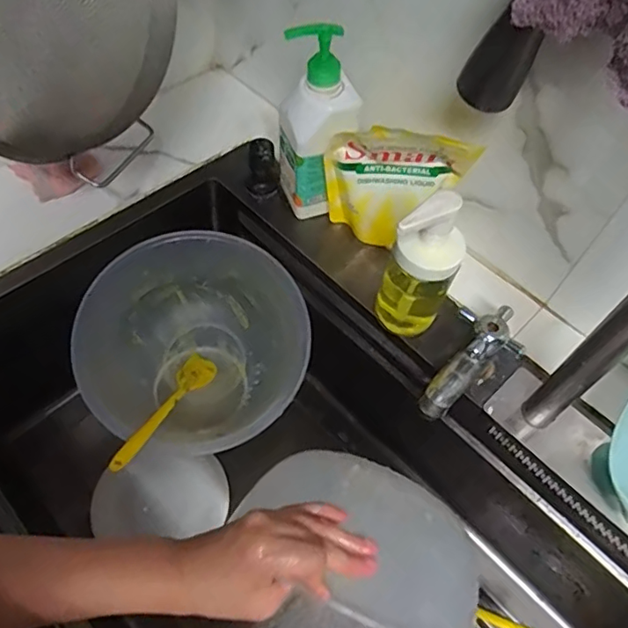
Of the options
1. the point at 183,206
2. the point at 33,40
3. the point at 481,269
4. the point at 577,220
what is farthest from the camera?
the point at 183,206

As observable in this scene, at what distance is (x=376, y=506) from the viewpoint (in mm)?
408

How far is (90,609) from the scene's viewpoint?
0.338 m

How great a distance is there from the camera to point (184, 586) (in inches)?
13.51

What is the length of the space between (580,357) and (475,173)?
0.682ft

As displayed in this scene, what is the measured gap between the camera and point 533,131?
0.457 metres

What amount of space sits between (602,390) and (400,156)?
0.289 metres

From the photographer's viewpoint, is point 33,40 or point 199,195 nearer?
point 33,40

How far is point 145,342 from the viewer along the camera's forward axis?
0.671 metres

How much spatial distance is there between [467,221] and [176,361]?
38.2cm

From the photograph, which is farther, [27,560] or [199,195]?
[199,195]

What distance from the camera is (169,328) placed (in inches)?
26.87

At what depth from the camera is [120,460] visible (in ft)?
1.626

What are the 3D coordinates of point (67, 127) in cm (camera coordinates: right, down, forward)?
(-20.6, -15.5, 45.2)

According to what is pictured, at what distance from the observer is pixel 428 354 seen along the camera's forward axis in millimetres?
535

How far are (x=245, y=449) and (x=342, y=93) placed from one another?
0.431m

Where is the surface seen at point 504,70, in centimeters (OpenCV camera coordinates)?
(13.9, -17.8, 39.6)

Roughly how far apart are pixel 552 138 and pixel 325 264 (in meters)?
0.274

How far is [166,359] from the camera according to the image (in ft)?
2.216

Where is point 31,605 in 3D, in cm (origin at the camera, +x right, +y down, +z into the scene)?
(-17.2, 17.7, 32.8)

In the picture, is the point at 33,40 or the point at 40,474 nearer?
the point at 33,40

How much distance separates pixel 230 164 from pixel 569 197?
0.385 meters

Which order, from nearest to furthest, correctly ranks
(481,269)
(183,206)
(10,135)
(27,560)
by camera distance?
(27,560) < (10,135) < (481,269) < (183,206)
